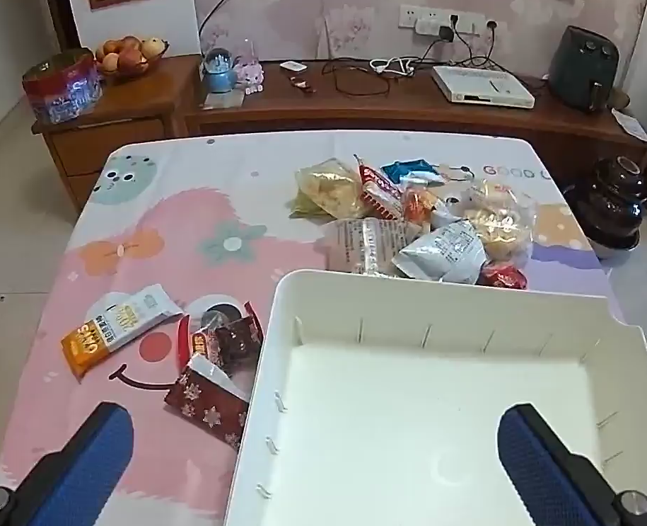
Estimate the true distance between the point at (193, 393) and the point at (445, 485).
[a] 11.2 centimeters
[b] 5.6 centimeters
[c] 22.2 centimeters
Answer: c
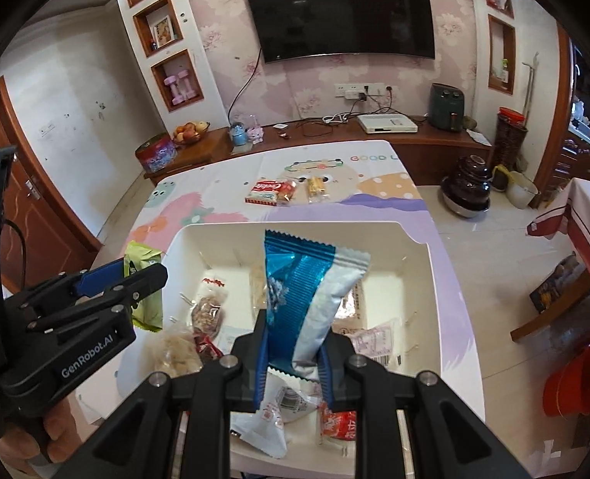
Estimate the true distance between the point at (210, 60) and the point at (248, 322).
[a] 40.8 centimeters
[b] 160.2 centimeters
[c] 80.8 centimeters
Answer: b
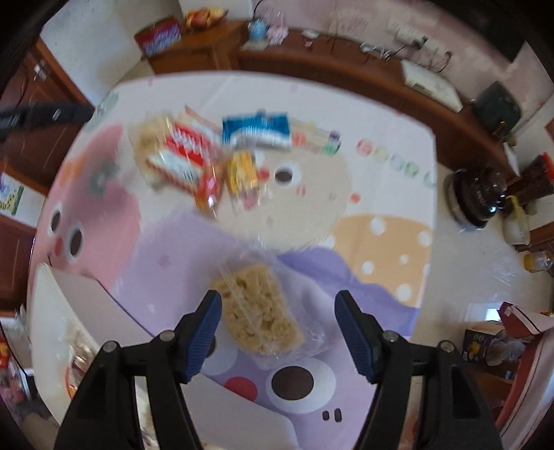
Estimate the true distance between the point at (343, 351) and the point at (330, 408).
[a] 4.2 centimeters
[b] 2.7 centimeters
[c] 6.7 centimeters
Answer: c
